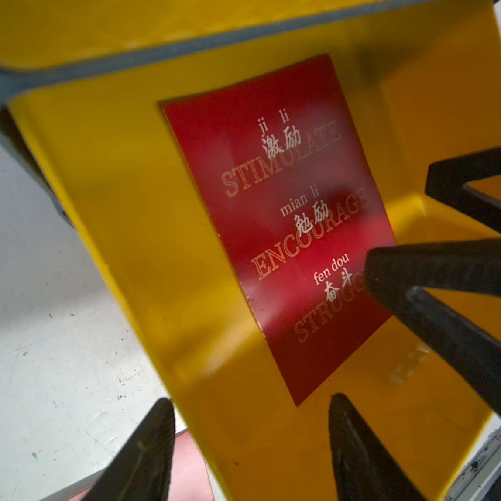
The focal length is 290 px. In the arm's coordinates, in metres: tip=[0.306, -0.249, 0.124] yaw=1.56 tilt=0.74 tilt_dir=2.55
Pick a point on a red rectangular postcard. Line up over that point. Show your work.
Red rectangular postcard: pixel (267, 138)
Spot straight below the gripper: (209, 375)
Offset right in the image ≈ 0.024 m
Offset up in the image ≈ 0.100 m
Image right, in the arm's axes = (cos(yaw), sin(yaw)) = (cos(1.56), sin(1.56)) = (0.011, 1.000)
Image up, in the arm's axes = (-sin(yaw), cos(yaw)) = (-1.000, 0.011)
Move = offset right * image right + offset up * image up = 0.024 * (0.011, 1.000) + 0.100 * (-1.000, 0.011) = (-0.100, 0.025) m
Target = tip + move = (0.306, -0.249) + (-0.100, 0.025) = (0.206, -0.224) m
Length of the move = sqrt((-0.100)^2 + 0.025^2) = 0.103 m
Already lined up (within 0.02 m)? 0.103 >= 0.02, so no
